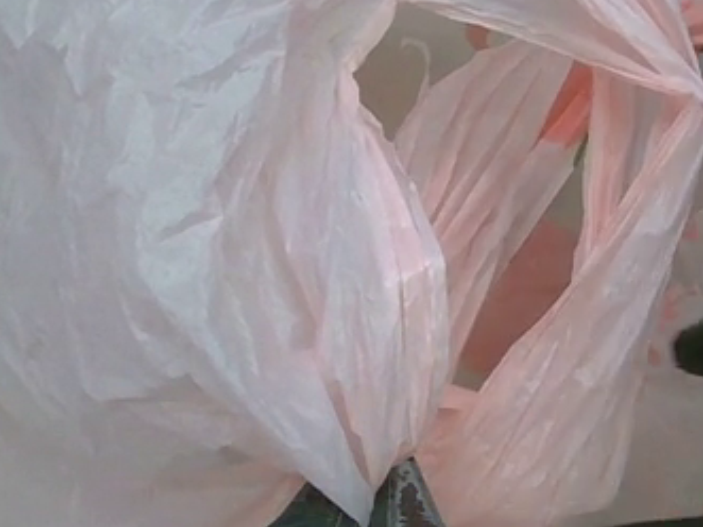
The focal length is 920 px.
Q: which is nearer, pixel 391,375 or pixel 587,5
(A) pixel 391,375
(B) pixel 587,5
A: (A) pixel 391,375
Q: Quick one: depth of pixel 11,438?
(A) 43.8 cm
(B) 16.5 cm
(C) 26.9 cm
A: (B) 16.5 cm
Q: Find the distance between pixel 217,39 and pixel 374,336.
(A) 2.9 cm
(B) 5.7 cm
A: (B) 5.7 cm
Q: please estimate depth for pixel 300,466
(A) 12.7 cm
(B) 25.6 cm
(C) 18.1 cm
A: (A) 12.7 cm
Q: Report the depth value at pixel 162,358.
(A) 21.7 cm
(B) 8.9 cm
(C) 13.9 cm
A: (C) 13.9 cm
Q: Is distance camera to pixel 217,39 smaller than 8 cm?
(A) Yes
(B) No
A: (B) No
Q: i need the depth for pixel 374,336
(A) 6.2 cm
(B) 13.5 cm
A: (B) 13.5 cm
